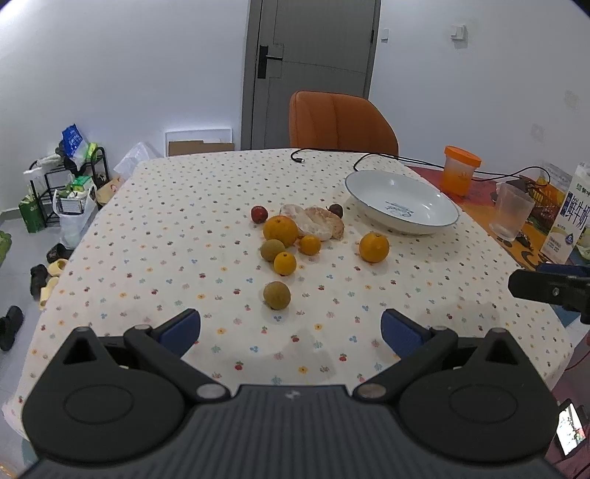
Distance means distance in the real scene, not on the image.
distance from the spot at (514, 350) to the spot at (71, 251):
187.3 cm
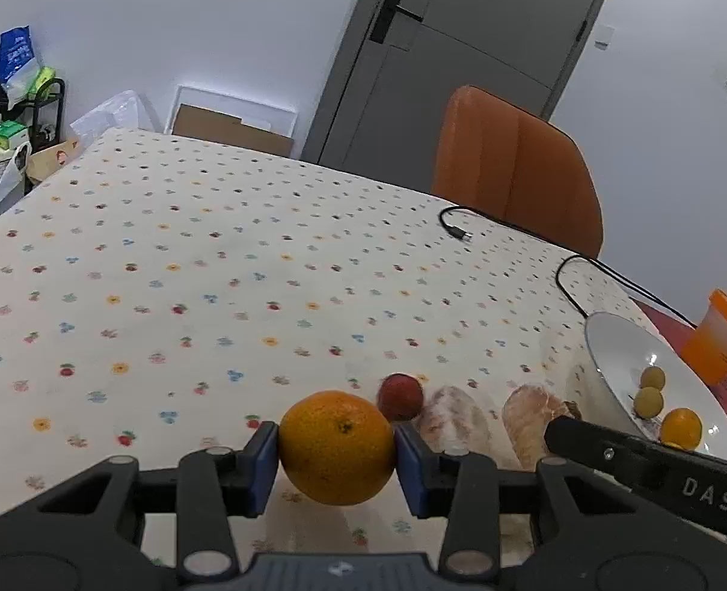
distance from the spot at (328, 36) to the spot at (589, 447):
160.6 cm
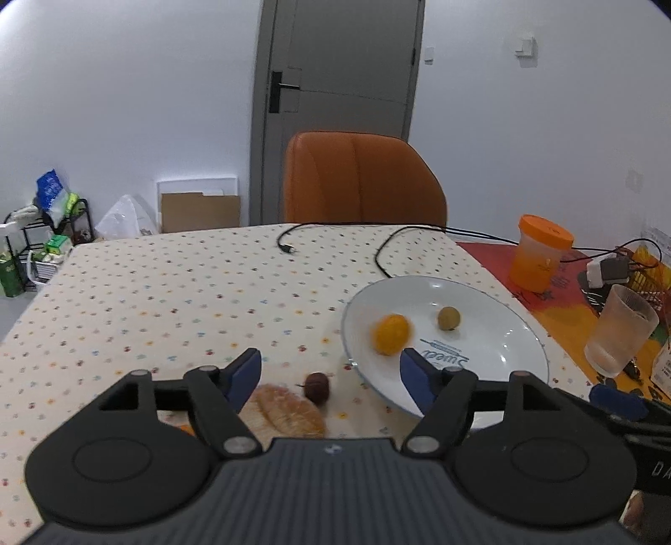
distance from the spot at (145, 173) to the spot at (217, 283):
145.8 cm
